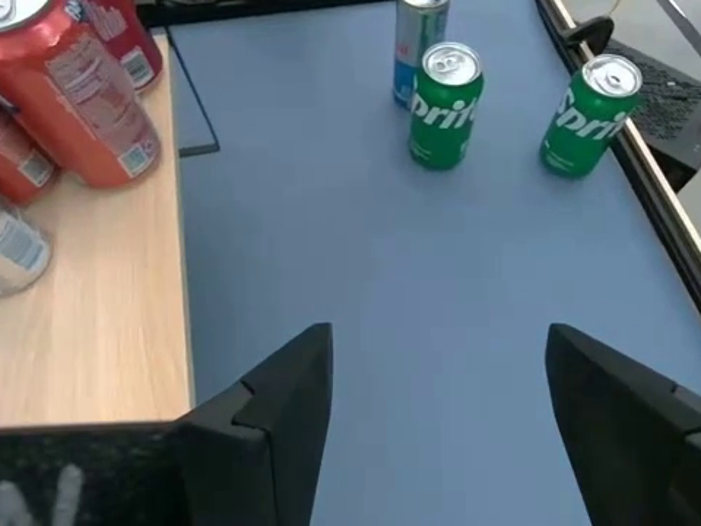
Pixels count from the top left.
What is the distance between the camera and the spot at pixel (238, 22)?

Approximately 64.3 centimeters.

What's the camera depth reading for the spot at pixel (346, 494)?

Somewhere near 35.0 centimeters.

What is the distance between the camera and the spot at pixel (132, 291)?

It's roughly 30.7 centimeters from the lens.

